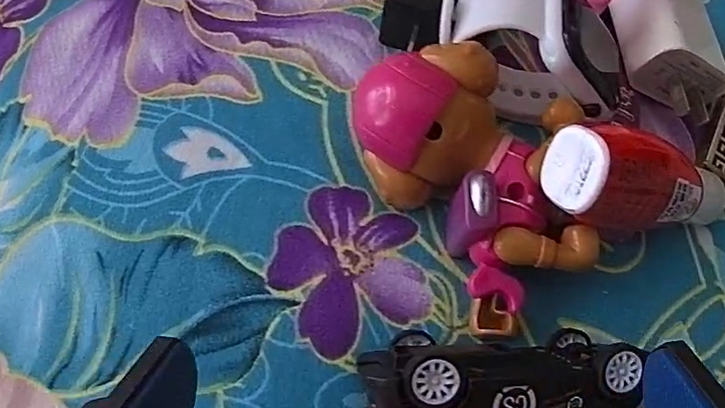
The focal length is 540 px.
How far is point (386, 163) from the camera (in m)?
0.147
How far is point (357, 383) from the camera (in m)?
0.133
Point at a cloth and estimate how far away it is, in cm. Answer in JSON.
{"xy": [61, 133], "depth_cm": 16.2}
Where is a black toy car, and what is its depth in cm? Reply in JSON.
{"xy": [467, 399], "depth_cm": 10.6}
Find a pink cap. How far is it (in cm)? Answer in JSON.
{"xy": [403, 93], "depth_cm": 13.7}
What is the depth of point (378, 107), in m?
0.139
